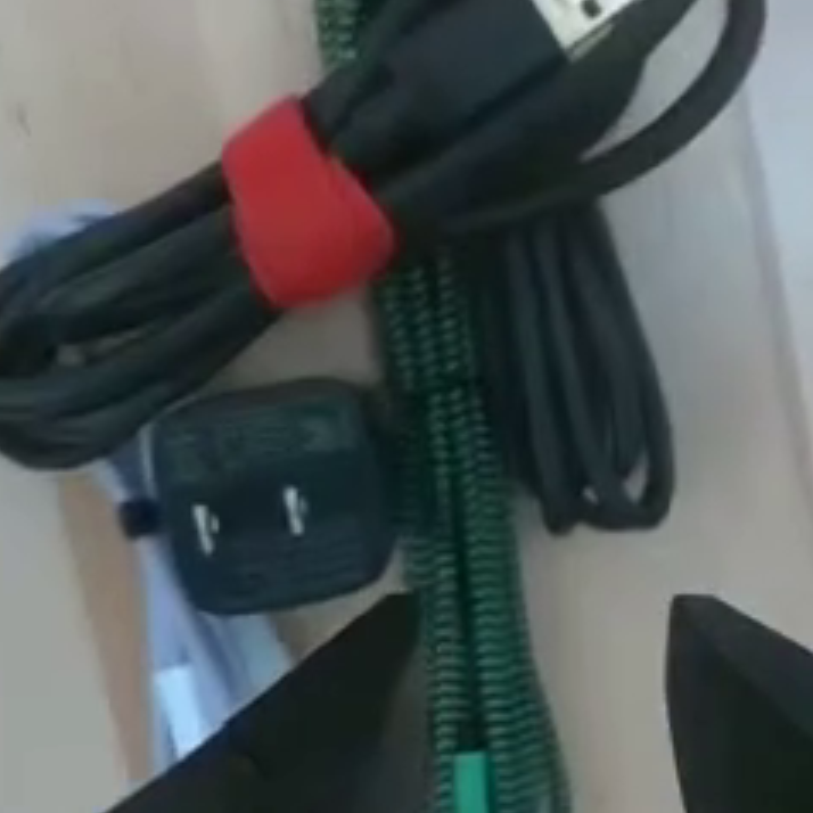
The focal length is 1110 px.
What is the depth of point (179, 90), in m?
0.190
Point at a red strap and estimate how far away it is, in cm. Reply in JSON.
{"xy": [315, 233], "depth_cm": 14.8}
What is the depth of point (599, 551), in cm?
19.9
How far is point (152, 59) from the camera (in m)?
0.189
